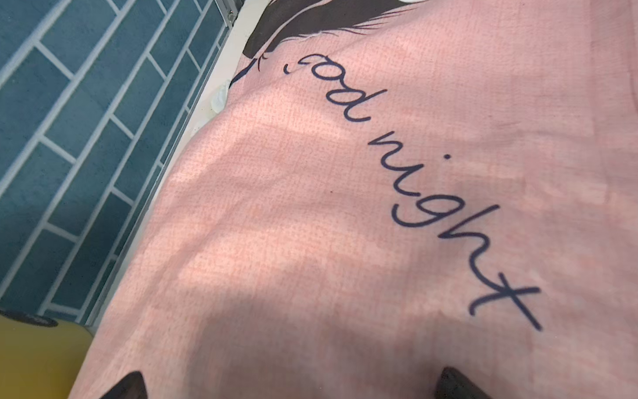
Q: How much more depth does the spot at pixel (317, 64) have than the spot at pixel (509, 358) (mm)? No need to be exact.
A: by 77 mm
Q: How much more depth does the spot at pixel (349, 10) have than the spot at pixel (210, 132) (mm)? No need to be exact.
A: by 26 mm
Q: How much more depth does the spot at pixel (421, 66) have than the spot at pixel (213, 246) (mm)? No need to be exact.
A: by 26 mm
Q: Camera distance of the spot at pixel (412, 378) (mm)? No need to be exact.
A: It's roughly 102 mm from the lens.
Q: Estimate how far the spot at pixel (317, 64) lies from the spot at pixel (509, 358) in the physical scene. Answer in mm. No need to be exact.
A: Straight line: 156 mm.
